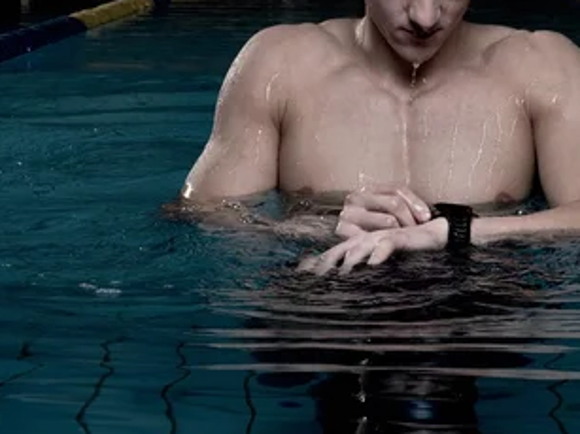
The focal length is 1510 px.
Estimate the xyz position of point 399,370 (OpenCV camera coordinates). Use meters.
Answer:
(0.17, 0.24, 2.35)

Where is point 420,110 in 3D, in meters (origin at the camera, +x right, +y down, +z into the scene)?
(0.27, -0.22, 3.17)

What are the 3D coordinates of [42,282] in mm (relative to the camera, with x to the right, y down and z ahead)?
(-505, 133, 3142)

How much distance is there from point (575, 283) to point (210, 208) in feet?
2.50

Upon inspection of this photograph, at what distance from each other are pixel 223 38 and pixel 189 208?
6744 millimetres

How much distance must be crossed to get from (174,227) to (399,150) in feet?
1.65

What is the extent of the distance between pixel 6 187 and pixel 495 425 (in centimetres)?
265

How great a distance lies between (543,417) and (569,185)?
0.95 metres

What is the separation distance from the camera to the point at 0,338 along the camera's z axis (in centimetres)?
265

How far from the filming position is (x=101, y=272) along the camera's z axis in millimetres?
3233

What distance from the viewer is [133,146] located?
5440mm

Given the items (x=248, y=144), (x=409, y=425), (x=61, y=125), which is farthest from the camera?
(x=61, y=125)

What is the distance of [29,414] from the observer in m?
2.20

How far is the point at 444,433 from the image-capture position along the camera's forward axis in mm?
2072

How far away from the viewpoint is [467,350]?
2.44 metres

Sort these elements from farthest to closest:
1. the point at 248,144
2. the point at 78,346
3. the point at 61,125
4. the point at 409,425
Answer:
the point at 61,125, the point at 248,144, the point at 78,346, the point at 409,425

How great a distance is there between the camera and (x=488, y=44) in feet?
10.6

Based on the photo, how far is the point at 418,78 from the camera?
3195 mm

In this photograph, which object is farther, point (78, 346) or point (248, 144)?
point (248, 144)

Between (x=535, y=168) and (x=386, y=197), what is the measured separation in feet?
1.97

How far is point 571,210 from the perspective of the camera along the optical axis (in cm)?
288

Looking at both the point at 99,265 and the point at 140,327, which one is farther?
the point at 99,265

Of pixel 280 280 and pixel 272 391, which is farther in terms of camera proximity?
pixel 280 280
